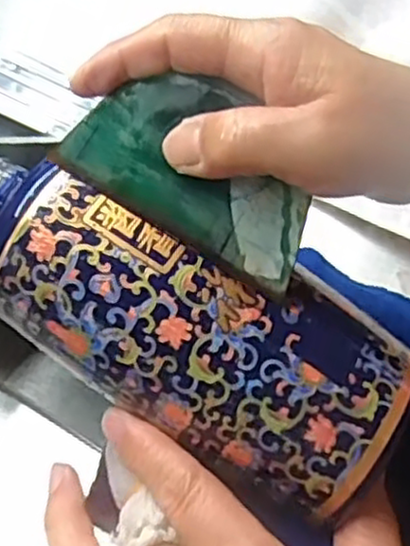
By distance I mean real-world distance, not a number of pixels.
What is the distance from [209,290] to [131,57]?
8.7 centimetres

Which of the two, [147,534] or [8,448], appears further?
[8,448]

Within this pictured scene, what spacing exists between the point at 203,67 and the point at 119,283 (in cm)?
8.1

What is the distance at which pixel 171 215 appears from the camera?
259 mm

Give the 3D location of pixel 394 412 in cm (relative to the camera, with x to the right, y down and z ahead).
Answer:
(6.4, 4.6, 25.5)

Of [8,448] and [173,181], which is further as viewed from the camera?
[8,448]

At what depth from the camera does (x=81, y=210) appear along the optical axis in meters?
0.26

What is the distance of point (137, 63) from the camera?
24.8 cm

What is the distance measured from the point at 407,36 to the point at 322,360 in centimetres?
32.3

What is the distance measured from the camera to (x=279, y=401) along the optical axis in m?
0.25

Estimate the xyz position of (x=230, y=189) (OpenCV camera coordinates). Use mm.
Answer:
(9, -30, 253)

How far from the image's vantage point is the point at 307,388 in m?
0.25

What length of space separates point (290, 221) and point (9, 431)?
20.6cm

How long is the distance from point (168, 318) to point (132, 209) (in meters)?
0.04

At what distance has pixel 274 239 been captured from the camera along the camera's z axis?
25.4cm

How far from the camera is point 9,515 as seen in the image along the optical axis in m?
0.36

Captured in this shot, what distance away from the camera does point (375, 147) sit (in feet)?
0.75

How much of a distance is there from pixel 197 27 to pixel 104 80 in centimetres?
3.9

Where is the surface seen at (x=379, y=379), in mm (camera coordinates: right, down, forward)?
(60, 35, 258)

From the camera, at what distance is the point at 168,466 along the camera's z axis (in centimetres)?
26.1
